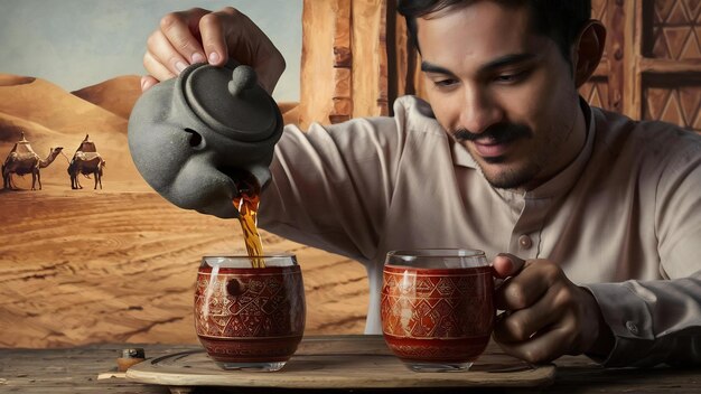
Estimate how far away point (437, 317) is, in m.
1.115
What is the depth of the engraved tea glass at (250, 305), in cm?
113.3
